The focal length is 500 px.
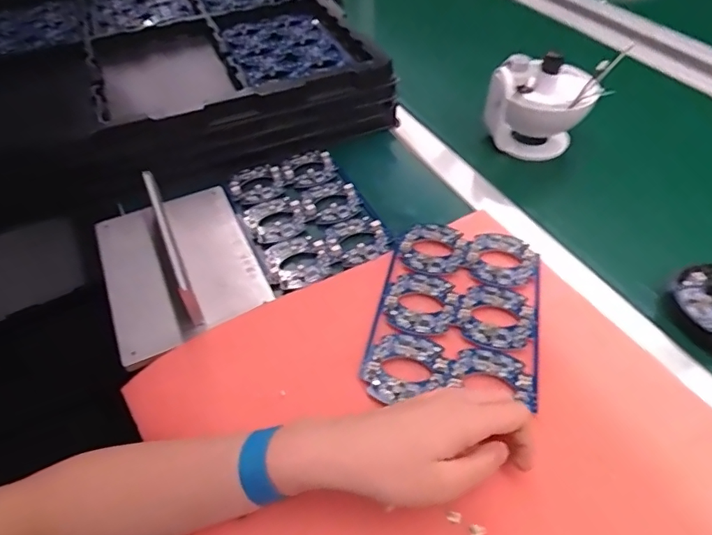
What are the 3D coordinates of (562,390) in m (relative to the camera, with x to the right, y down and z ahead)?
(0.163, 0.097, 0.396)

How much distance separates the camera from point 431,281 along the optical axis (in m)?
0.47

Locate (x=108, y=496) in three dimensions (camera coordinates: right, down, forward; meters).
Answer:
(-0.159, 0.147, 0.323)

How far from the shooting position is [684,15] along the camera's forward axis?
1.41 metres

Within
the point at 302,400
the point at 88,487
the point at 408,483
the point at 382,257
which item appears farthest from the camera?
the point at 382,257

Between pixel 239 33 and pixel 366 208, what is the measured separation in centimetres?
35.2

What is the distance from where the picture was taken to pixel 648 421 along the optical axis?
1.264 feet

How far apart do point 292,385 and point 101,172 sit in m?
0.33

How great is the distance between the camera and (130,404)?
0.41 meters

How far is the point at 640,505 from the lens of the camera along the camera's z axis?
0.34m

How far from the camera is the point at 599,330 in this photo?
43.6cm

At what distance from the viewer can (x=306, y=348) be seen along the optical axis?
423mm

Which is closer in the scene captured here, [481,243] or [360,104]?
[481,243]

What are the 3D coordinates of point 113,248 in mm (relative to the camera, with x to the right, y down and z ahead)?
(-255, -20, 528)

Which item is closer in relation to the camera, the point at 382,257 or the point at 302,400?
the point at 302,400

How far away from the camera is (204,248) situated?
1.692 ft

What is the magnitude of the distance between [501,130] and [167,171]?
39.8cm

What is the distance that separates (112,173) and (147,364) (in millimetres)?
237

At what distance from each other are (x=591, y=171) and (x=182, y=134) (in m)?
0.49

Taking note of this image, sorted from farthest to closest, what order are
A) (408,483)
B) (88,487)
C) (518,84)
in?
1. (518,84)
2. (88,487)
3. (408,483)

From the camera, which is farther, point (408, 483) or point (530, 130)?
point (530, 130)

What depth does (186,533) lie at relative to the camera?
32.8 cm

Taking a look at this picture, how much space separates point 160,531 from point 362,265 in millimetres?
274
